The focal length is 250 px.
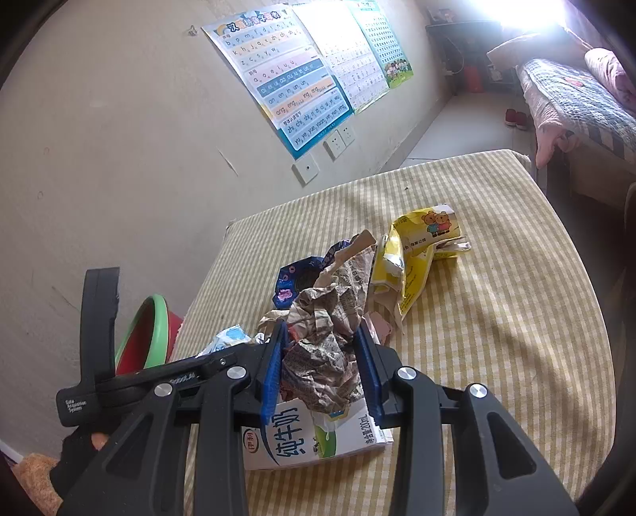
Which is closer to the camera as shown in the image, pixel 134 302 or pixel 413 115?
pixel 134 302

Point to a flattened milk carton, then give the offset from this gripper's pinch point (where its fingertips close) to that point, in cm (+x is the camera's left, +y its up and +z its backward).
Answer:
(302, 441), offset (1.2, -8.0, -0.5)

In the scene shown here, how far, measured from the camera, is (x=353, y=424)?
128 millimetres

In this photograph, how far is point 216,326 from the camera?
0.315 meters

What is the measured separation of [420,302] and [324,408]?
14.3 centimetres

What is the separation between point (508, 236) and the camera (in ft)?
0.616

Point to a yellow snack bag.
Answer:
(417,246)

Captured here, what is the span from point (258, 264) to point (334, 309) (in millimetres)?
275

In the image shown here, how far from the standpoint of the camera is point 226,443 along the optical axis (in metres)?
0.044

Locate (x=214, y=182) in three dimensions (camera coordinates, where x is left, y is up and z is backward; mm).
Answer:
(287, 236, -605)

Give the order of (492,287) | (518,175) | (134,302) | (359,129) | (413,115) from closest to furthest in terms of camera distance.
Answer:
(492,287) < (518,175) < (134,302) < (359,129) < (413,115)

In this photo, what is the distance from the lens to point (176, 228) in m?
0.566

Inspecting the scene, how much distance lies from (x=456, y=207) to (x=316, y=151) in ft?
2.258

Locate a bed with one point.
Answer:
(576, 91)

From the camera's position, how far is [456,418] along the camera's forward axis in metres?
0.058

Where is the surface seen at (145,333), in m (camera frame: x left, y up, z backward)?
(0.408, -0.155, -0.458)

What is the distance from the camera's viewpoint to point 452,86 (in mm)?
1512

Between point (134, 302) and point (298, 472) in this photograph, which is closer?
point (298, 472)

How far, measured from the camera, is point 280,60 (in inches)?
23.48

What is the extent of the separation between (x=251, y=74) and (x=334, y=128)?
15.48 inches
